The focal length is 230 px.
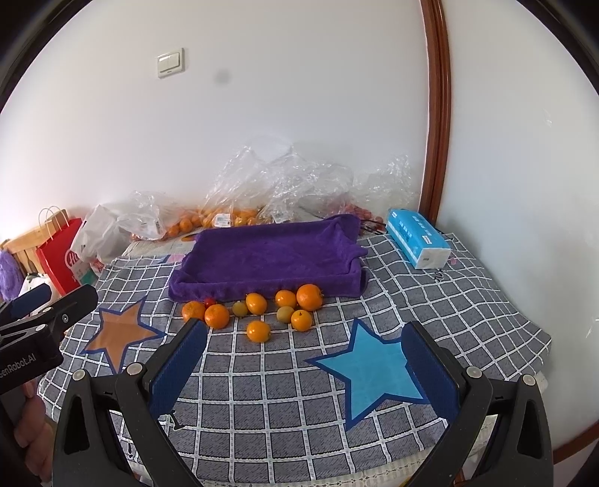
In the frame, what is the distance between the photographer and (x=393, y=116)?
565 mm

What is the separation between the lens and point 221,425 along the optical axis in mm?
207

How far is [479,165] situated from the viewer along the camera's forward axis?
1.476ft

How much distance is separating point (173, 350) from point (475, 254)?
684mm

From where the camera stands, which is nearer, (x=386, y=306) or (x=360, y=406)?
(x=360, y=406)

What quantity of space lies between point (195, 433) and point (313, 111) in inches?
28.65

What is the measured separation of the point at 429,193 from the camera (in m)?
0.672

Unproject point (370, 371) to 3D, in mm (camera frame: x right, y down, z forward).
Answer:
(88, 153, 268)

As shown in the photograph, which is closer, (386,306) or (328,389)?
(328,389)

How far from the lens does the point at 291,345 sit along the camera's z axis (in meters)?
0.311

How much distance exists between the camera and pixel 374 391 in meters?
0.245

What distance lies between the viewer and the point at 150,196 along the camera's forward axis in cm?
45.8

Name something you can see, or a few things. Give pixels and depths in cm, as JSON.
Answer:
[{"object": "purple cloth-lined tray", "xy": [270, 259], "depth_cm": 48.2}, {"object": "blue tissue pack", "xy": [417, 244], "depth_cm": 41.9}]

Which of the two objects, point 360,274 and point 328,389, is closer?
point 328,389

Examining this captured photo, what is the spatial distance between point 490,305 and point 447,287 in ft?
0.339

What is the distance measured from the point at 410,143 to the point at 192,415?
83.0 cm

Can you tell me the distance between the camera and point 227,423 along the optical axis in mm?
211

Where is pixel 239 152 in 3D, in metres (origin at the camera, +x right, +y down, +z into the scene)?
(-0.160, -0.256, 0.520)
